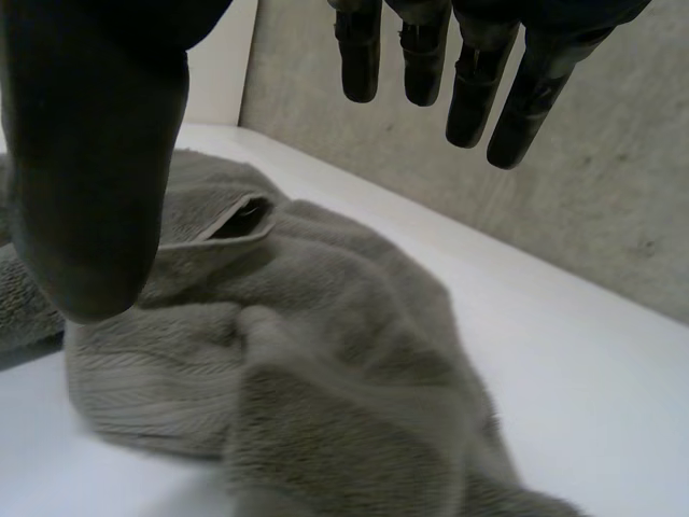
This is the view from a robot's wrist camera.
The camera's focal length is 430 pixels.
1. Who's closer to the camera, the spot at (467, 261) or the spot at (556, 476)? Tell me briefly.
The closer one is the spot at (556, 476).
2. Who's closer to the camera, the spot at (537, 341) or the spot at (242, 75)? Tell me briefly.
The closer one is the spot at (537, 341).
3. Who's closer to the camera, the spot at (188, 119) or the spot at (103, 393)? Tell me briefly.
The closer one is the spot at (103, 393).
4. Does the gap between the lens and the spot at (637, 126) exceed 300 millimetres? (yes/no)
yes
